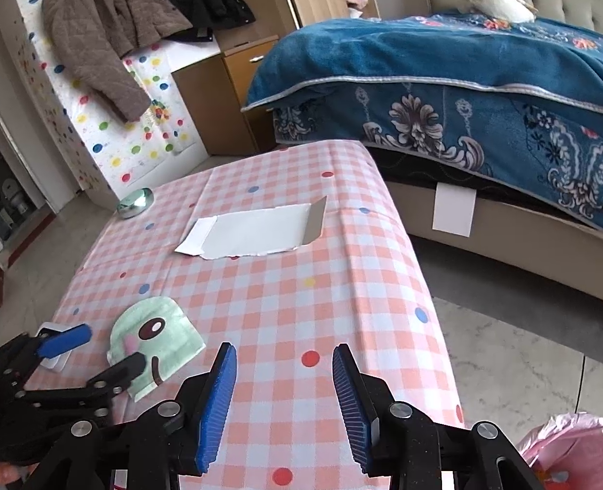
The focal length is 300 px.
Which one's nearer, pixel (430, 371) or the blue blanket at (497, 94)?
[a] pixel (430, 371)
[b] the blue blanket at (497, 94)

[a]

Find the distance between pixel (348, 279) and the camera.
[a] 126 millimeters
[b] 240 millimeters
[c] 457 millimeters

[b]

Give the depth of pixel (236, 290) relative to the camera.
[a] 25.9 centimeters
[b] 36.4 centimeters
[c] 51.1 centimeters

[a]

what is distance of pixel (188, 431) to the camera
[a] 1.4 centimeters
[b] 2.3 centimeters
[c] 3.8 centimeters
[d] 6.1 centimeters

[d]

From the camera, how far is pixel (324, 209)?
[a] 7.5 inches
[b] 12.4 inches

[b]

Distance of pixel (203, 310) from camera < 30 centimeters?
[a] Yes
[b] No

[a]

